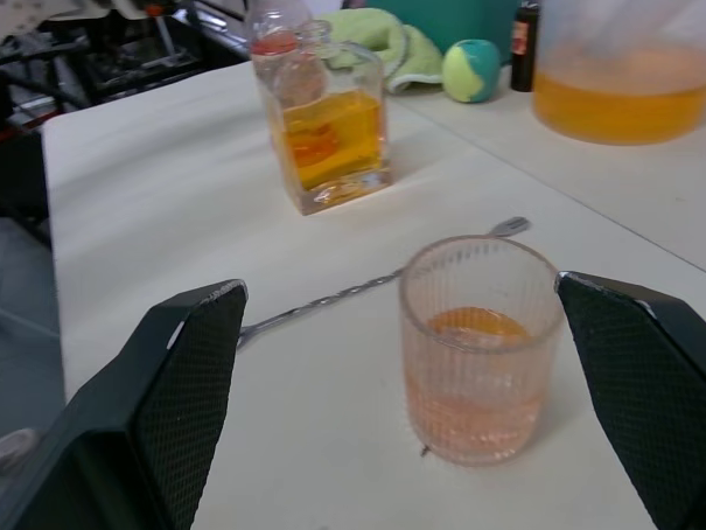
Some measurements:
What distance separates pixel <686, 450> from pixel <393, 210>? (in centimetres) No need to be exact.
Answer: Roughly 32 centimetres.
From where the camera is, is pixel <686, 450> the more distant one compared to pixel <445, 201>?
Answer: No.
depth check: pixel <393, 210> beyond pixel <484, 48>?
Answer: No.
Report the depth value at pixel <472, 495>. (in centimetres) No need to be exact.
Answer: Roughly 21 centimetres.
